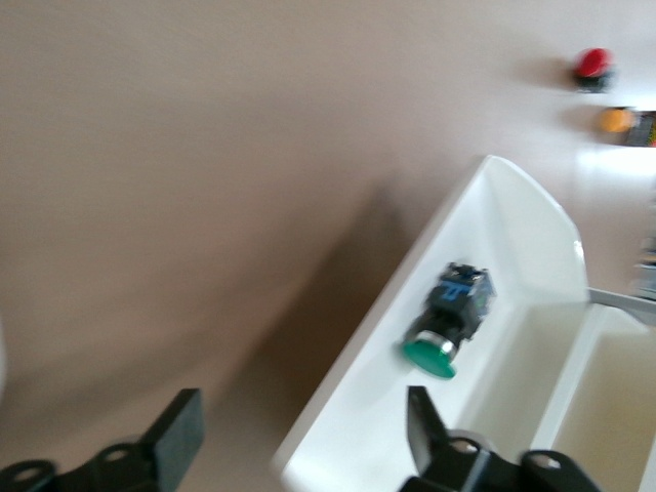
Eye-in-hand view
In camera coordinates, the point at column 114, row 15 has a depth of 18.9 centimetres.
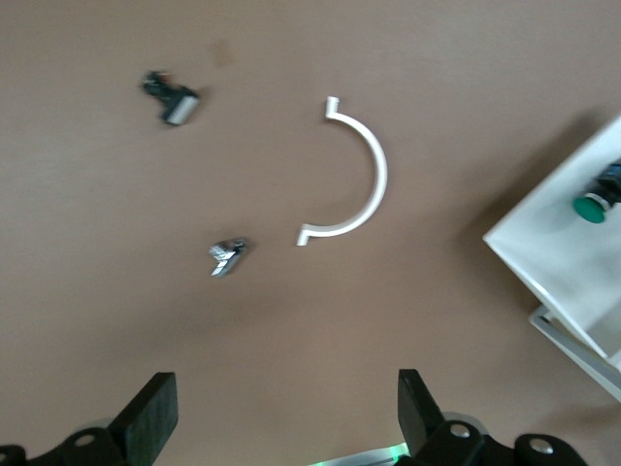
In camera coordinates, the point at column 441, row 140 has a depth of 49.2 centimetres.
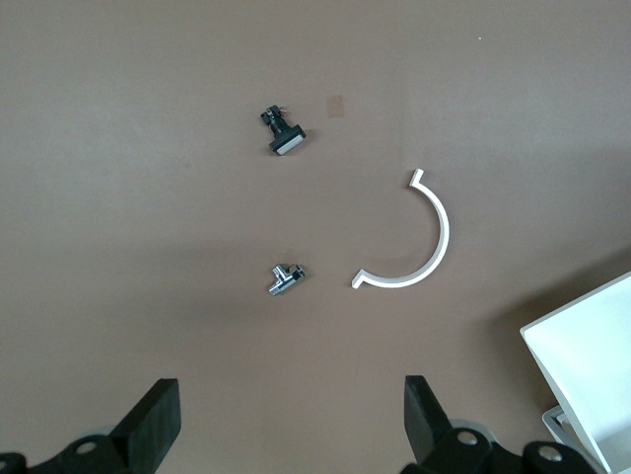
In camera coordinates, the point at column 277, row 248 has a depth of 57.9 centimetres.
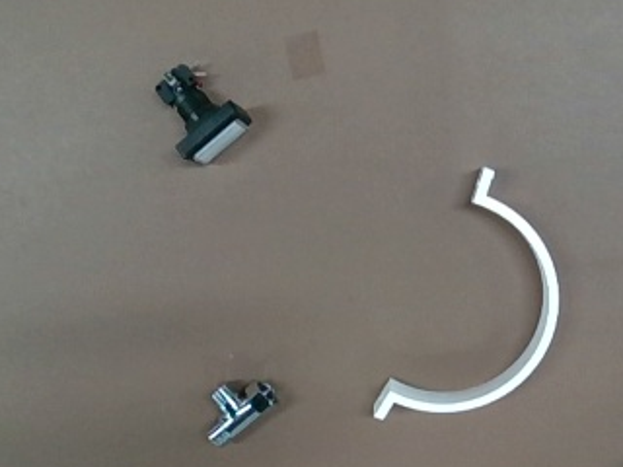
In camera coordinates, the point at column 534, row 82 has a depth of 52.4 centimetres.
